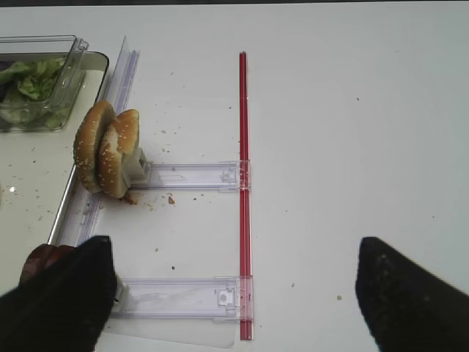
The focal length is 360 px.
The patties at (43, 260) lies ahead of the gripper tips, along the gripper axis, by 13 cm.
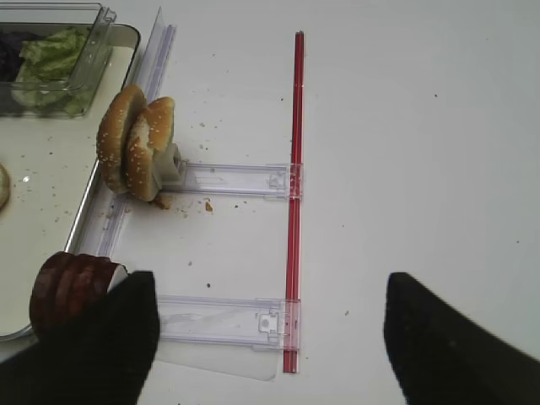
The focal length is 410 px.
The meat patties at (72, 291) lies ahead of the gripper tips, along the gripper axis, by 13 cm.
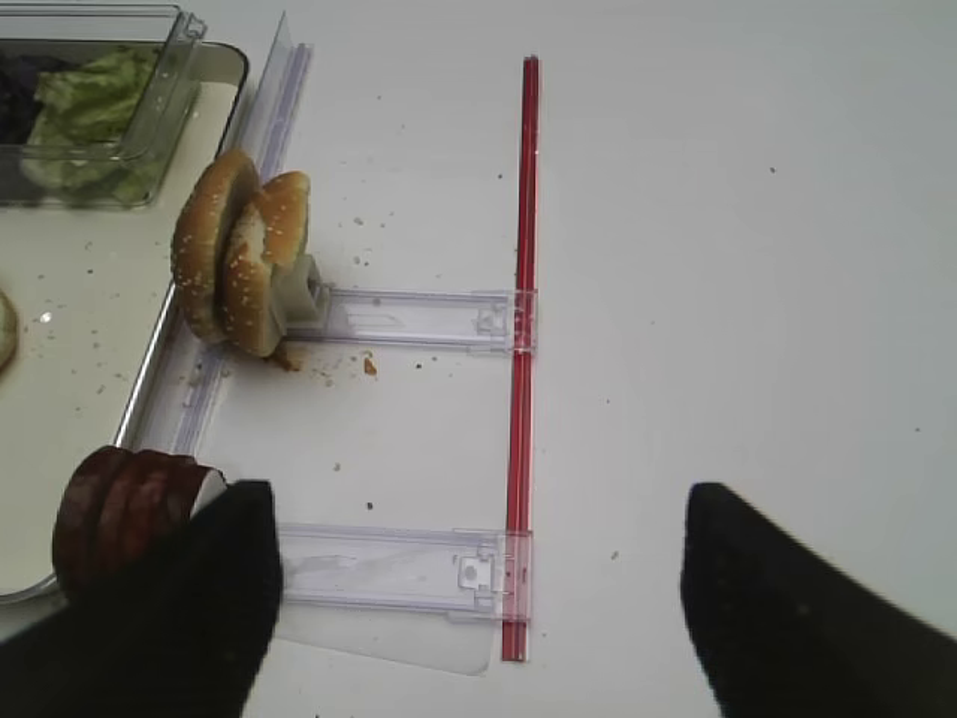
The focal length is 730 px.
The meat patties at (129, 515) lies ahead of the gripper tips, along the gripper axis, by 13 cm.
